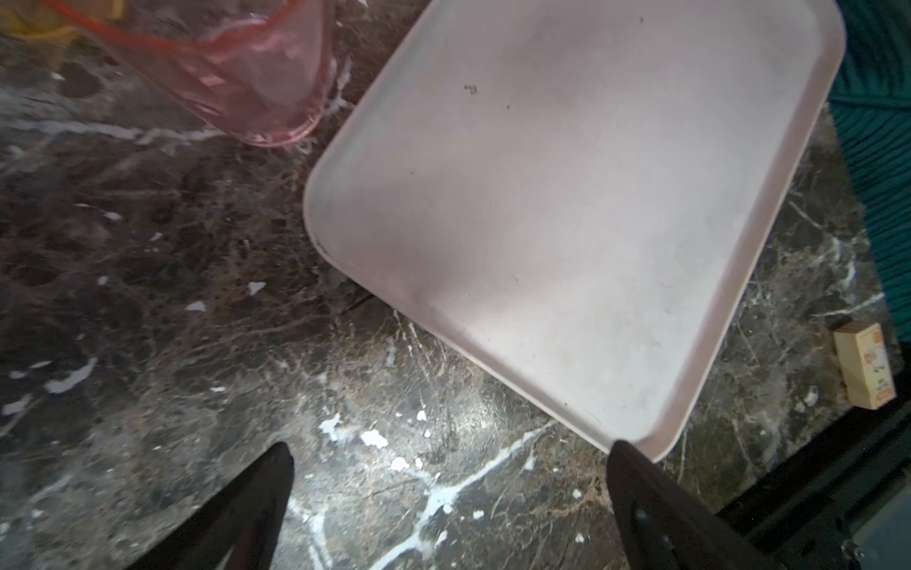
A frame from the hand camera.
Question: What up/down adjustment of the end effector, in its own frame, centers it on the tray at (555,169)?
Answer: 5.2 centimeters up

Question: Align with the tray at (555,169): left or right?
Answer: right

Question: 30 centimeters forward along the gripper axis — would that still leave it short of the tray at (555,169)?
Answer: no

